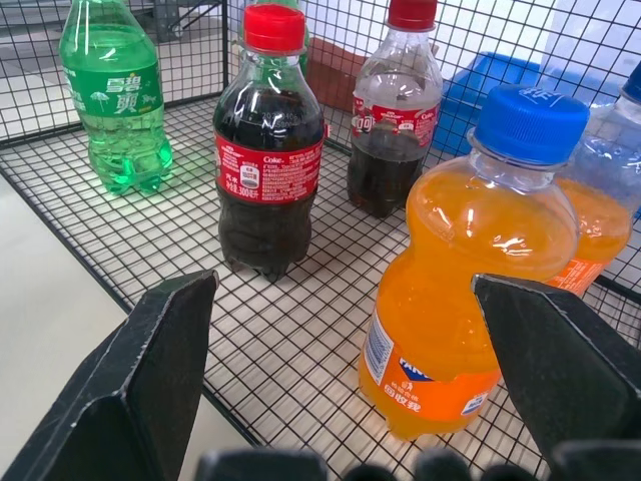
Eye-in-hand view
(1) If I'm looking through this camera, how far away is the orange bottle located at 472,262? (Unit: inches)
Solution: That's 5.1 inches.
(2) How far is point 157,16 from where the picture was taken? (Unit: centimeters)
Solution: The depth is 59.1 centimeters.
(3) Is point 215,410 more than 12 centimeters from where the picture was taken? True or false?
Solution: True
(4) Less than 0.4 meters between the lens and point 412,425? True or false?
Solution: True
